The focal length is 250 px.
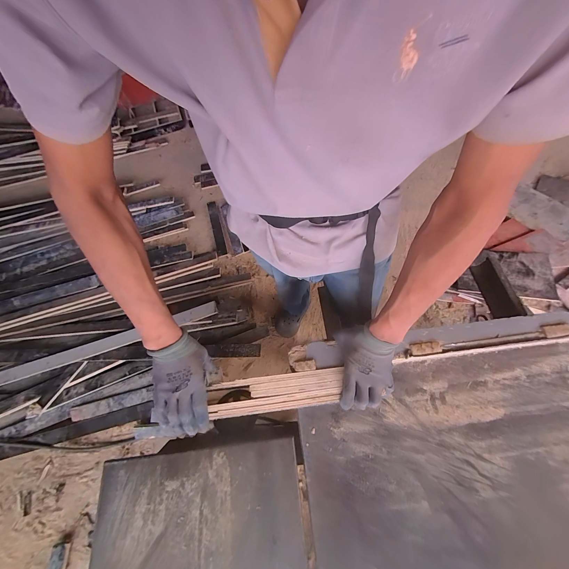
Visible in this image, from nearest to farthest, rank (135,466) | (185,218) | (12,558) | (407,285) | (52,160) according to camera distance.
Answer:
(52,160), (407,285), (135,466), (12,558), (185,218)

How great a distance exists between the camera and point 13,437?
117.7cm

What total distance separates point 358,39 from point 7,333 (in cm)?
208.7

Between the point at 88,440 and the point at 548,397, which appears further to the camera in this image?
the point at 88,440

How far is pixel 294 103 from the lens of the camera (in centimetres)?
19.9

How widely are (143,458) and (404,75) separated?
71.1 cm

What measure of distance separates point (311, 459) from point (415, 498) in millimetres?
200

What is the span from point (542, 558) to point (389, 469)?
0.853 feet

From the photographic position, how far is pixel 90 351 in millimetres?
1282

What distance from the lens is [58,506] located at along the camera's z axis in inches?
42.85

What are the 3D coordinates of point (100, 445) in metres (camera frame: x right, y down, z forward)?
(-0.879, 0.770, 1.199)

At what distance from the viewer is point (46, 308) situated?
1.463 m

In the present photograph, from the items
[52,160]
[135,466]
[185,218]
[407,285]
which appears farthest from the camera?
[185,218]

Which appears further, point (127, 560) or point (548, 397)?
point (548, 397)

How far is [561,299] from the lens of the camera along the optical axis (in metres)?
1.405

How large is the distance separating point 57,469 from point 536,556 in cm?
168.2

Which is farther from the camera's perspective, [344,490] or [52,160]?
[344,490]

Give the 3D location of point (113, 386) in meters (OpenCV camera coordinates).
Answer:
(-0.843, 0.502, 1.238)

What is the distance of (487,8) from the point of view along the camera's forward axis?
0.500 ft

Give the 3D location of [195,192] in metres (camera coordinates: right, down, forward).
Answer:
(-0.679, -0.698, 1.912)

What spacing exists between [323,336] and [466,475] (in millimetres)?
920

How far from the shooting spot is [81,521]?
1067mm

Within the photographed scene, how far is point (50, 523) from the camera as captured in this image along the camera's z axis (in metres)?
1.062
